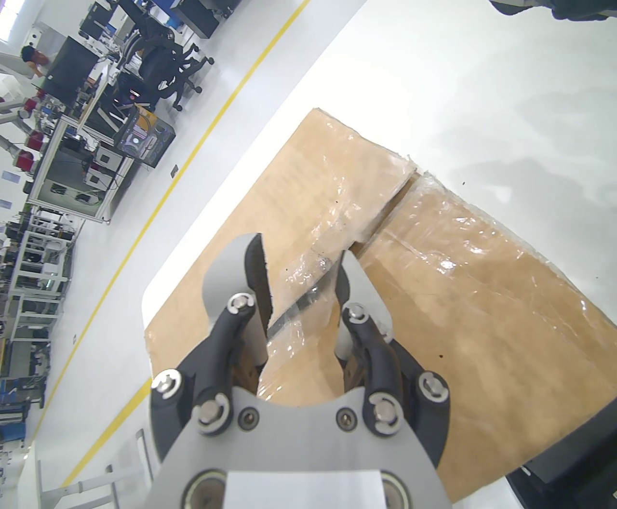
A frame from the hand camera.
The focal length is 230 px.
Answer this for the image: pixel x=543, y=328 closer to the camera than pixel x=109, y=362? yep
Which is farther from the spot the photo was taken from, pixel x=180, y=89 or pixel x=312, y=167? pixel x=180, y=89
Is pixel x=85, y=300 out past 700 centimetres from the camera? nope
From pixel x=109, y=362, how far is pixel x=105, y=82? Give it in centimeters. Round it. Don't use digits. two hundred seventy-eight centimetres
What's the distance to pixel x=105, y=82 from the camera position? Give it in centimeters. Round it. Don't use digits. two hundred twelve centimetres
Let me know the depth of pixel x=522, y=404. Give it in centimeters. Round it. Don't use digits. nine centimetres
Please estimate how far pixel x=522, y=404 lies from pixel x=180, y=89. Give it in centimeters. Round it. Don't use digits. three hundred twenty-three centimetres
